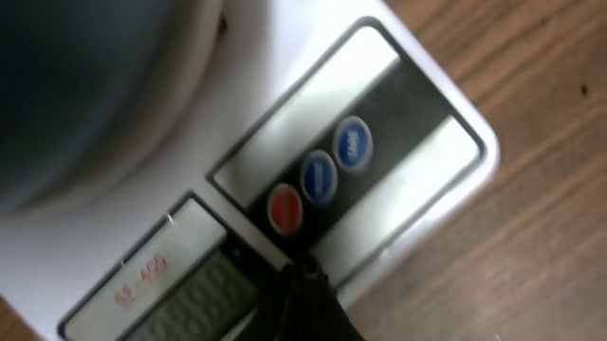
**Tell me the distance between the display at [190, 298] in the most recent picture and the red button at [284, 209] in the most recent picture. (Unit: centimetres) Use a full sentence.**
The real-world distance between the display at [190, 298] in the most recent picture and the red button at [284, 209] in the most recent picture is approximately 4.4 centimetres.

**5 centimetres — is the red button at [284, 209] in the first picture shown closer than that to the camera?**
no

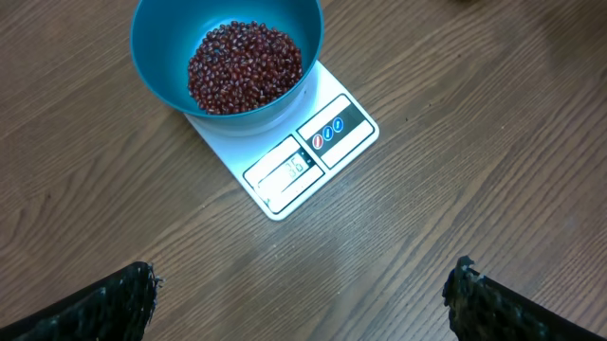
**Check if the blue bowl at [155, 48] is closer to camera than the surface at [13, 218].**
yes

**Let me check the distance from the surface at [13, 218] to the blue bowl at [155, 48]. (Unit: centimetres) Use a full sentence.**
The distance from the surface at [13, 218] to the blue bowl at [155, 48] is 25.2 centimetres.

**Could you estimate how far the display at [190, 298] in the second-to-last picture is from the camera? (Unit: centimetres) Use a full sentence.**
Seen from the camera, the display at [190, 298] in the second-to-last picture lies at a depth of 10.1 centimetres.

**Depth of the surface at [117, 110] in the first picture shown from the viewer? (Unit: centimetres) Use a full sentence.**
In camera coordinates, the surface at [117, 110] in the first picture shown has a depth of 7.9 centimetres.

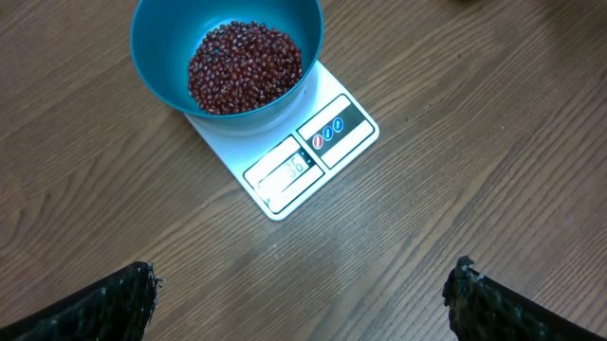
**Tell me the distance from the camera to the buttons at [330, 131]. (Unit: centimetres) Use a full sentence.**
The distance between the lens and the buttons at [330, 131] is 33.2 centimetres.

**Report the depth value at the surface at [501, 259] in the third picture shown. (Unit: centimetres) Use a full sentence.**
The distance from the camera to the surface at [501, 259] in the third picture shown comes out to 31.8 centimetres.

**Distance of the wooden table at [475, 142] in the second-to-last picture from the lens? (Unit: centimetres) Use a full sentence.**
The camera is separated from the wooden table at [475, 142] in the second-to-last picture by 34.6 centimetres.

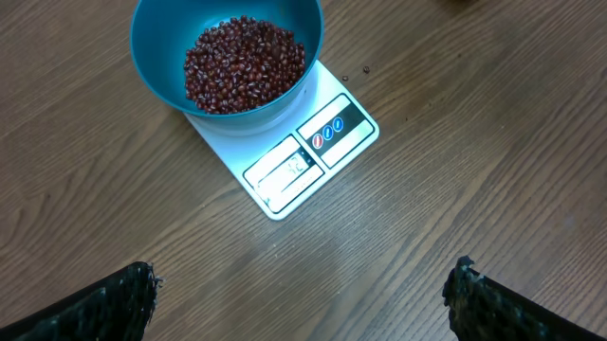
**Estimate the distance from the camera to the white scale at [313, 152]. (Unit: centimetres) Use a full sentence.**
The white scale at [313, 152] sits 32.9 centimetres from the camera.

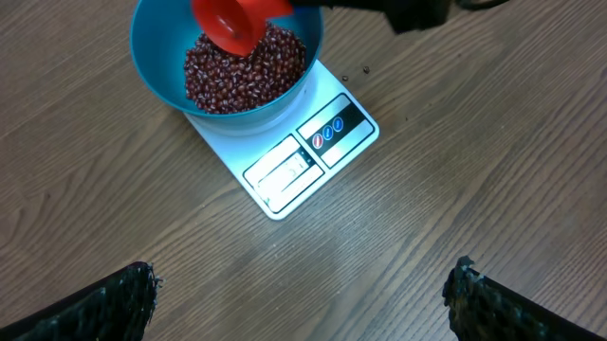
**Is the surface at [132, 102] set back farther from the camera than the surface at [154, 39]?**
yes

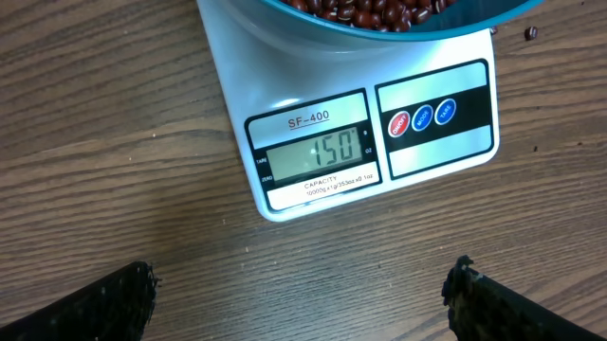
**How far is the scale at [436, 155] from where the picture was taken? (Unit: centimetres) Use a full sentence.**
The camera depth at the scale at [436, 155] is 18.5 centimetres.

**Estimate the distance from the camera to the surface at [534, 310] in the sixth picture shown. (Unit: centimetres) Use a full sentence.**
The z-distance from the camera to the surface at [534, 310] in the sixth picture shown is 6.6 centimetres.

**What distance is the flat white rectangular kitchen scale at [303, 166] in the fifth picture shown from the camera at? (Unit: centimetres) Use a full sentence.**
The flat white rectangular kitchen scale at [303, 166] in the fifth picture shown has a depth from the camera of 32.6 centimetres.

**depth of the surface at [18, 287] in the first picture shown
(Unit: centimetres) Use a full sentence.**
The range from the camera to the surface at [18, 287] in the first picture shown is 10.2 centimetres.

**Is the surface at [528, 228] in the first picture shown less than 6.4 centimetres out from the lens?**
no

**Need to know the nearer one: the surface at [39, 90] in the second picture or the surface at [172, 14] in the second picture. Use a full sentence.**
Weighing the surface at [39, 90] in the second picture against the surface at [172, 14] in the second picture for camera distance, the nearer is the surface at [172, 14] in the second picture.

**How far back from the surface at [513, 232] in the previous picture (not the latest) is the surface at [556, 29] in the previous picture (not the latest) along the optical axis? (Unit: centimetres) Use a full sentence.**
The offset in depth of the surface at [556, 29] in the previous picture (not the latest) relative to the surface at [513, 232] in the previous picture (not the latest) is 5.3 centimetres.

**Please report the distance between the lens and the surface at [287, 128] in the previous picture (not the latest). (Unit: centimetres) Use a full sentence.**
The surface at [287, 128] in the previous picture (not the latest) has a depth from the camera of 33.1 centimetres.

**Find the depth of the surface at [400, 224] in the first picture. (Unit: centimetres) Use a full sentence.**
The camera is separated from the surface at [400, 224] in the first picture by 9.7 centimetres.

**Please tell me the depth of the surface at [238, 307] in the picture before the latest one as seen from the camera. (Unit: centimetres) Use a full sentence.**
Relative to the camera, the surface at [238, 307] in the picture before the latest one sits at a depth of 31.2 centimetres.

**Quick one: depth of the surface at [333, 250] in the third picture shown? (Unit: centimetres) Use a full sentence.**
The depth of the surface at [333, 250] in the third picture shown is 32.3 centimetres.

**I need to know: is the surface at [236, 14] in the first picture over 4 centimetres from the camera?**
yes

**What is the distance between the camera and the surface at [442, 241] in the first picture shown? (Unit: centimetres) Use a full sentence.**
The surface at [442, 241] in the first picture shown is at a depth of 11.2 centimetres.

